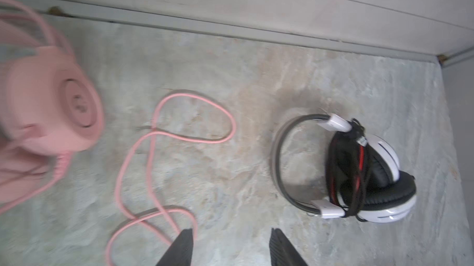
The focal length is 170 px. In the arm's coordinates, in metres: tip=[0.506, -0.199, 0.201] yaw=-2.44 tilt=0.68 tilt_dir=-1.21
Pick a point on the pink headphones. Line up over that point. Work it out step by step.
Pink headphones: at (41, 107)
Where the gripper would land: (198, 192)
Error right in the picture ≈ -0.151 m
Error up in the picture ≈ 0.087 m
Picture right, in the arm's axes = (cos(yaw), sin(yaw)) = (cos(-2.44), sin(-2.44)) = (-0.764, -0.645)
Picture up, in the arm's axes = (-sin(yaw), cos(yaw)) = (0.645, -0.764)
Move = error right × picture right + error up × picture up = -0.151 × (-0.764, -0.645) + 0.087 × (0.645, -0.764) = (0.171, 0.031) m
New position = tip + move = (0.506, -0.199) + (0.171, 0.031) = (0.677, -0.168) m
Distance to move = √(0.171² + 0.031²) = 0.174 m
Lined up before the move (within 0.02 m)? 0.174 ≥ 0.02, so no
